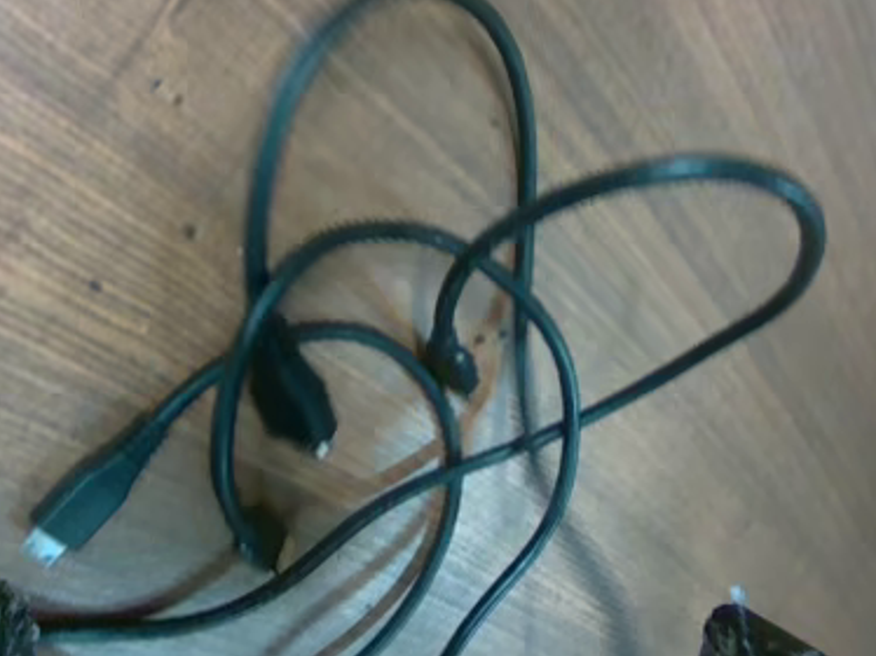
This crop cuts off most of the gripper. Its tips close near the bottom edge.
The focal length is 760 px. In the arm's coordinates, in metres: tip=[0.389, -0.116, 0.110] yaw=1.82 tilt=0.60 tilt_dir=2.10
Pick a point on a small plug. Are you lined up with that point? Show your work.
Small plug: at (289, 392)
Spot straight below the gripper: (104, 377)
Gap right in the image ≈ 0.050 m
Gap up in the image ≈ -0.011 m
Image right, in the arm's axes = (cos(yaw), sin(yaw)) = (cos(1.82), sin(1.82)) = (-0.247, 0.969)
Image up, in the arm's axes = (-sin(yaw), cos(yaw)) = (-0.969, -0.247)
Move = gap right · image right + gap up · image up = 0.050 · (-0.247, 0.969) + (-0.011) · (-0.969, -0.247) = (-0.002, 0.051) m
Target = tip + move = (0.389, -0.116) + (-0.002, 0.051) = (0.387, -0.065) m
Length of the move = √((-0.002)² + 0.051²) = 0.051 m
Lined up (within 0.02 m)? 0.051 ≥ 0.02, so no
